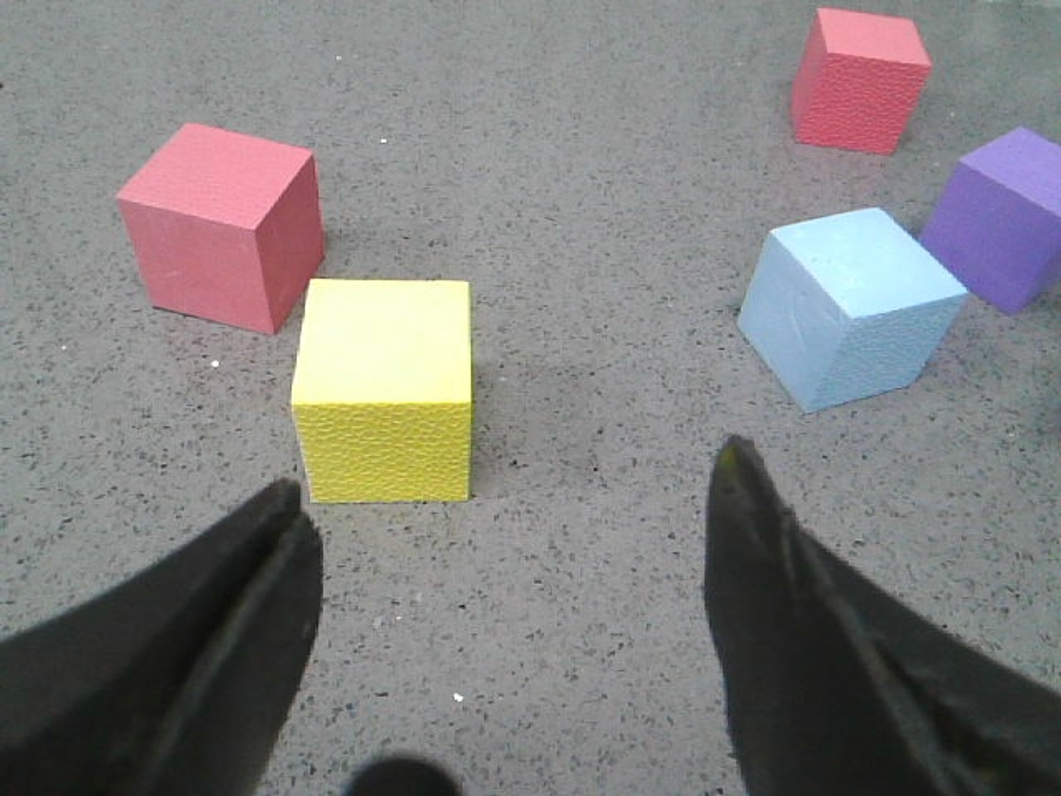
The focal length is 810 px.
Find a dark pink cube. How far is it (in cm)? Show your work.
Pixel: (222, 208)
Opposite edges: (118, 201), (321, 249)
Apparent span = √((321 - 118)² + (249 - 201)²) = 209 px
Physical span ≈ 9.1 cm
Distance from the camera = focal length · physical span / apparent span = 810 · 9.1 / 209 = 35.3 cm
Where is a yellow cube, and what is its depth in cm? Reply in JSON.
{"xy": [382, 390], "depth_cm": 27.4}
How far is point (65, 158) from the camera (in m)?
0.452
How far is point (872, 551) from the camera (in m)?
0.315
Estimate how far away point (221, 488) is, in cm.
31.3
